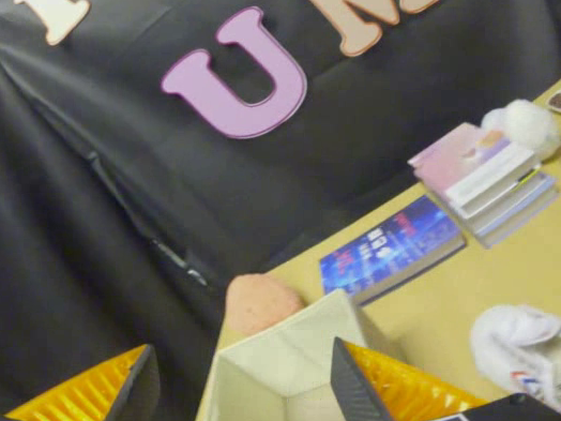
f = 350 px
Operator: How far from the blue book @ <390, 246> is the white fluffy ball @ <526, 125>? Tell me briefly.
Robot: The distance is about 35.8 cm.
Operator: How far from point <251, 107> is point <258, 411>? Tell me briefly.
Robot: The distance is about 73.0 cm.
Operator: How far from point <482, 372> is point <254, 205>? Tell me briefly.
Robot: The distance is about 73.1 cm.
